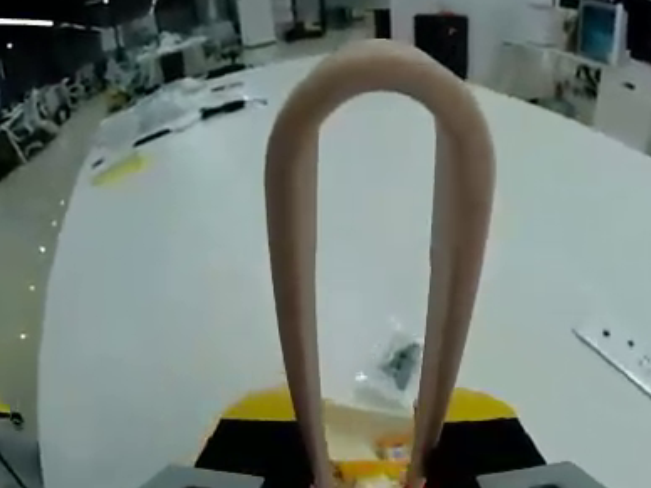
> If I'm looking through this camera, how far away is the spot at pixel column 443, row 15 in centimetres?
207.1 cm
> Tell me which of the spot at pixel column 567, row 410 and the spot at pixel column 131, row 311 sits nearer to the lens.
the spot at pixel column 567, row 410
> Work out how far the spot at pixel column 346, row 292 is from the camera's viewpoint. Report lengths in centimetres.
38.4 cm
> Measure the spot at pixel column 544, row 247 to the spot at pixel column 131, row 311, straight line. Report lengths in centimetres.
52.8 cm
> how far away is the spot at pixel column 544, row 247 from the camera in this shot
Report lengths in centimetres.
39.1 cm
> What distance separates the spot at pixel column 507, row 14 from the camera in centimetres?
210.0 cm
